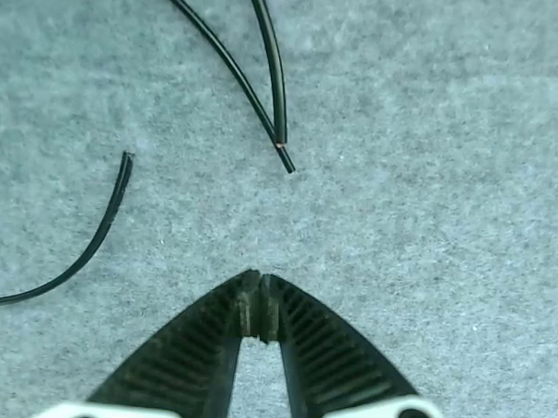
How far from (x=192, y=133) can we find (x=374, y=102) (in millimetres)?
72

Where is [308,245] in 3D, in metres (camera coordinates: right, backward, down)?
(0.013, -0.189, 0.017)

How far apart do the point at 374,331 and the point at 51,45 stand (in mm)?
189

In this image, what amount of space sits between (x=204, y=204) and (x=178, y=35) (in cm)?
6.8

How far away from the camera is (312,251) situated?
0.19m

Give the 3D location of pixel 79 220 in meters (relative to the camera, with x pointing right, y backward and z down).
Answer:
(-0.088, -0.188, 0.005)

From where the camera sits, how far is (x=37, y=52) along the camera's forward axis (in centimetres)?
15.5

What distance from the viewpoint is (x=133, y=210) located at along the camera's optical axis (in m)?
0.18

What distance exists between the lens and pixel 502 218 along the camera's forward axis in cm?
17.9

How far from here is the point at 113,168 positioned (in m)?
0.17

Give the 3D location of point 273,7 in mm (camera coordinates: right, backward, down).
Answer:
(-2, -145, -70)

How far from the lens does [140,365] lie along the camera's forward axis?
8.6 cm

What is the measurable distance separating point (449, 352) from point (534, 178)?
10.1cm

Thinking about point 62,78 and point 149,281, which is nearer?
point 62,78

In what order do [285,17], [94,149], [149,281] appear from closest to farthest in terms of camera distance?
[285,17], [94,149], [149,281]

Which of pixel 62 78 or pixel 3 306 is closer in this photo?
pixel 62 78

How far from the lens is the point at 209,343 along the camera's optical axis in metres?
0.10

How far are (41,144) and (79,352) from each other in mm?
117

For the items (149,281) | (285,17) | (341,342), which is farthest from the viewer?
(149,281)

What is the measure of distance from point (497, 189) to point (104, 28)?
16.6cm

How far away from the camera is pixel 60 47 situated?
0.15 m

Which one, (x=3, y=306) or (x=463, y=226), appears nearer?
(x=463, y=226)

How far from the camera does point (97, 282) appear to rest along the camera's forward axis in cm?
20.3
